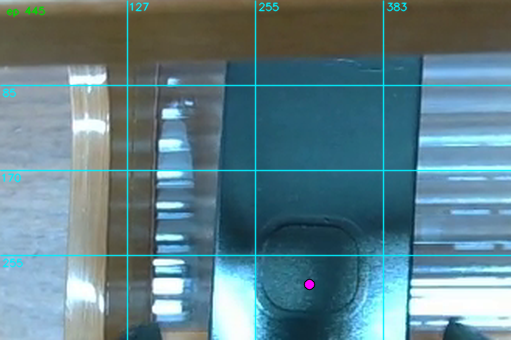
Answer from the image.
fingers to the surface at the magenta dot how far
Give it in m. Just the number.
0.033
